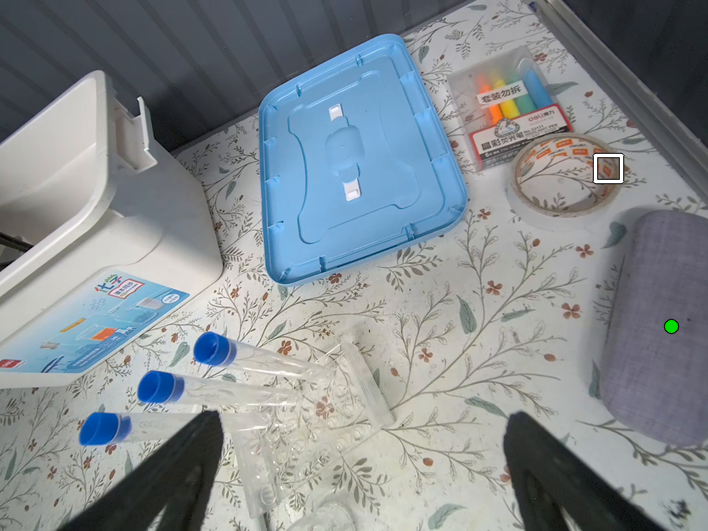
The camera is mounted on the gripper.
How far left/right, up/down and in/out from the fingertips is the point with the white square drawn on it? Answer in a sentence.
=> In gripper coordinates, the offset from the fingertips to the point with the white square drawn on it is 9.0 inches right, 1.3 inches up and 8.4 inches forward.
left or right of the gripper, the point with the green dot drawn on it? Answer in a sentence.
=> For alignment with the point with the green dot drawn on it, the direction of travel is right.
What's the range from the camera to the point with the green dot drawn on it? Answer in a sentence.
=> From where the picture was taken, the point with the green dot drawn on it is about 7.8 inches away.
